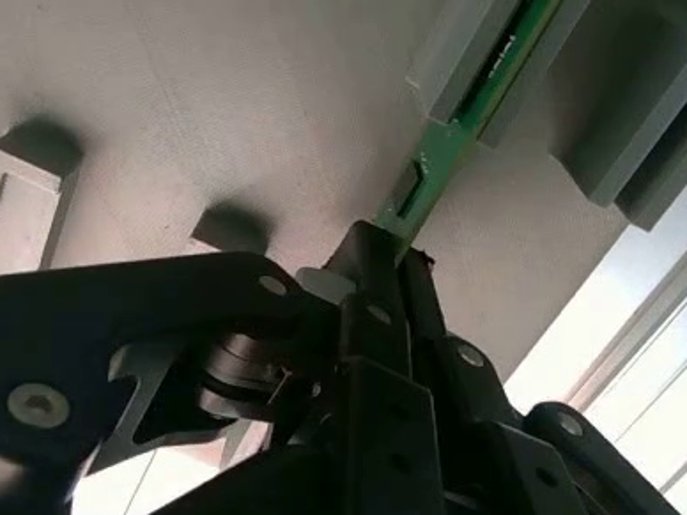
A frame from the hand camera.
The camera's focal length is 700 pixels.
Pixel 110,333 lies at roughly 9 centimeters from the camera.
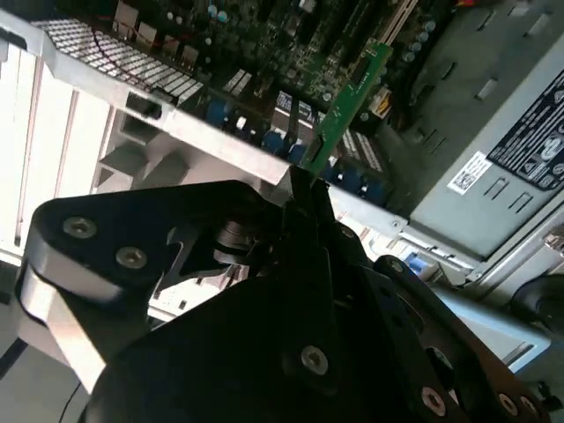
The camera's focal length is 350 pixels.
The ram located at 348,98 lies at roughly 16 centimeters from the camera.
